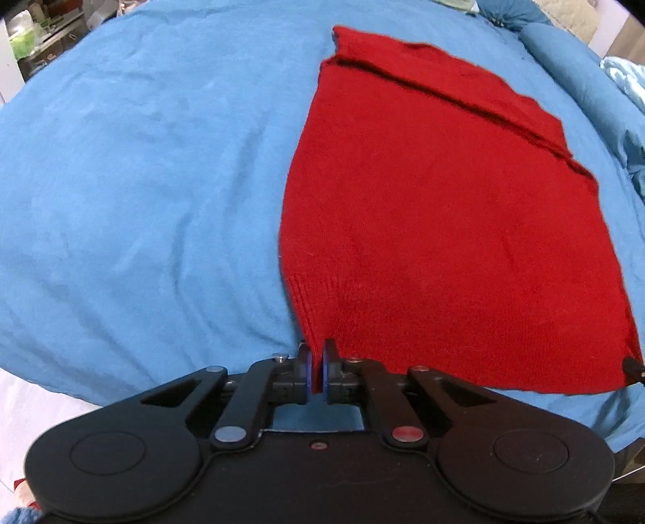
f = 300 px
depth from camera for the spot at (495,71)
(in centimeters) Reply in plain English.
The estimated depth of the spot at (495,71) from the camera is 46.4 centimeters.
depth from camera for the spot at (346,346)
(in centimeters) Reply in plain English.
The estimated depth of the spot at (346,346) from the camera is 18.1 centimeters.
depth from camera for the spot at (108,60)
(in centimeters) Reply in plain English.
The estimated depth of the spot at (108,60) from the camera is 27.0 centimeters.
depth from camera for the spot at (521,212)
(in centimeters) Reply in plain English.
The estimated depth of the spot at (521,212) from the camera is 26.2 centimeters.
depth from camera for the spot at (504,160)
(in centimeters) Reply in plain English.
The estimated depth of the spot at (504,160) from the camera is 29.5 centimeters.
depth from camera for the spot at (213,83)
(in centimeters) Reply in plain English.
The estimated depth of the spot at (213,83) from the camera is 25.4 centimeters.
